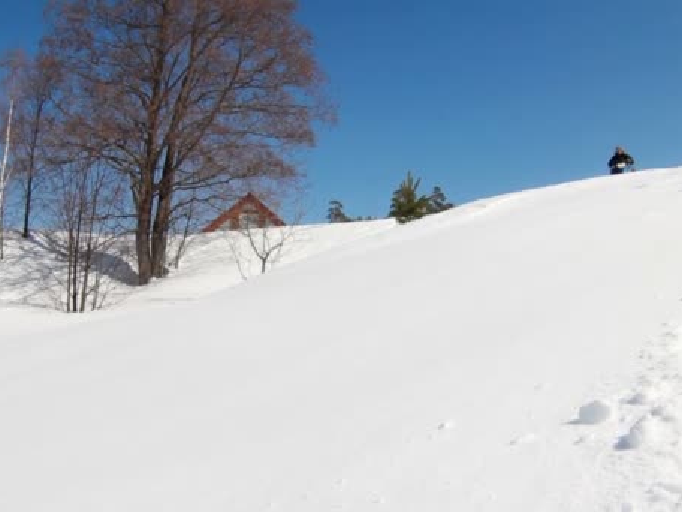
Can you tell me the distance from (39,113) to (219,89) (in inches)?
223

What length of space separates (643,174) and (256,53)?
11.2 metres

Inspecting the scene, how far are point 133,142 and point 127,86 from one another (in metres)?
1.61

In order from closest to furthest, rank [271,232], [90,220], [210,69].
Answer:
[90,220] < [210,69] < [271,232]

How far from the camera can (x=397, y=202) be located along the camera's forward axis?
2644 centimetres

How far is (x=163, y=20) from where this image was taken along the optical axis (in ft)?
49.5

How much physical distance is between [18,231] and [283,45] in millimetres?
10533

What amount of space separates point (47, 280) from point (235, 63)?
8.26 m

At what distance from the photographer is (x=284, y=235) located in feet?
62.8

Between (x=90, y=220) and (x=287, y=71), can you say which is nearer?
(x=90, y=220)

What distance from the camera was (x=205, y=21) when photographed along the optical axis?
15664 millimetres

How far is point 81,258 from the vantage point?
13146 millimetres

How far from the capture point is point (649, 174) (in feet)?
37.4

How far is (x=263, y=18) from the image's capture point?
15839mm

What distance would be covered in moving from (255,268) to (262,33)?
23.5 ft

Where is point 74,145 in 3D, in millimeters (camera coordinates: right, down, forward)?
(-6964, -2868, 13896)

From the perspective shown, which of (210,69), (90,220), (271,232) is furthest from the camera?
(271,232)

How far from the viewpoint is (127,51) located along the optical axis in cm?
1511

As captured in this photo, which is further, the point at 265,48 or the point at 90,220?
the point at 265,48

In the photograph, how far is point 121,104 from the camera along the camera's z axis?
14.3 m

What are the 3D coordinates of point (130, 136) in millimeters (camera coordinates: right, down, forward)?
(-5774, -3268, 14600)

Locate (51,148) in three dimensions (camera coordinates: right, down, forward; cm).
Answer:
(-774, -286, 1426)

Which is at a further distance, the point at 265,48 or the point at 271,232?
the point at 271,232
